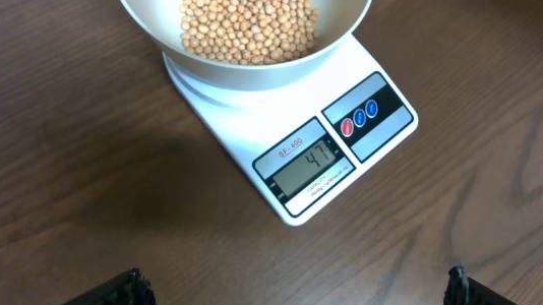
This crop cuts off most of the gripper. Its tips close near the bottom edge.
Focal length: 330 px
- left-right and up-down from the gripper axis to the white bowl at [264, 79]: left by 22 mm, up by 36 mm
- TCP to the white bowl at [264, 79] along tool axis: 141 mm
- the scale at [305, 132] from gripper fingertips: 188 mm
